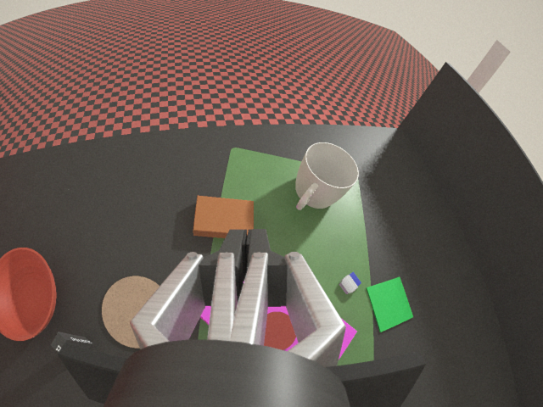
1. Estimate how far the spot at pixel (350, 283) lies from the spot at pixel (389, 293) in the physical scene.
0.082m.
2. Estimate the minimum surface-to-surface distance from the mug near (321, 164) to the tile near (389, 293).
0.153m.
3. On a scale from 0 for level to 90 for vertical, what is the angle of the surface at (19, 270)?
48 deg.
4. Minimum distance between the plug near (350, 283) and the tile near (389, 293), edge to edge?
0.014m.
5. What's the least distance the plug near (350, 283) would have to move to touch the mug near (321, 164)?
0.120m.
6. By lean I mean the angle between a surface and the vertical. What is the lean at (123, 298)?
90 deg.
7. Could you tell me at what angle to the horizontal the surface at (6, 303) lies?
49 deg.
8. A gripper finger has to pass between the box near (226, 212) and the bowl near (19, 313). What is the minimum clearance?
0.212m.
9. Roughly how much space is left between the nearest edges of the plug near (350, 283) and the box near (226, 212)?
0.153m.
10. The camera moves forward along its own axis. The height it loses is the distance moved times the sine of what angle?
55 deg.
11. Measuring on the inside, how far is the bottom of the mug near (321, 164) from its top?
0.076m.
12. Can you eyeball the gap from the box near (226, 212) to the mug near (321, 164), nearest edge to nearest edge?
0.067m.
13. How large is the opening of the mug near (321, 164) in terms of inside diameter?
0.092m.
